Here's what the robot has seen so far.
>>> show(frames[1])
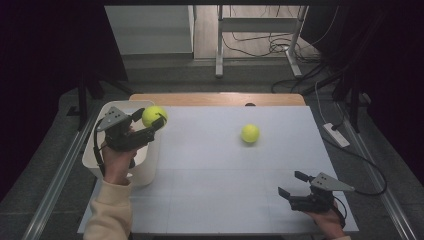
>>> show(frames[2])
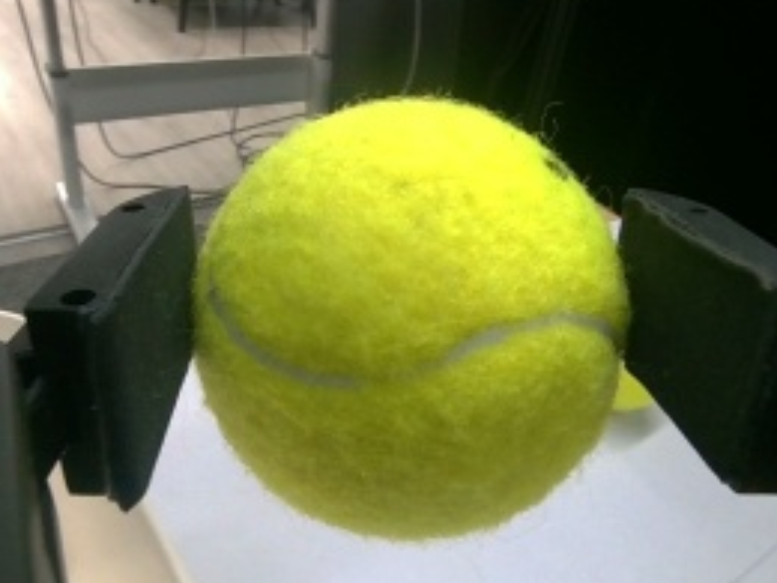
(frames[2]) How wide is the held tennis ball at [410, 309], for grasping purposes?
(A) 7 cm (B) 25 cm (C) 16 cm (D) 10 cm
A

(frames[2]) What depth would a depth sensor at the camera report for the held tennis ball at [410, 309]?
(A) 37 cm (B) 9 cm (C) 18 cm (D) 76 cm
B

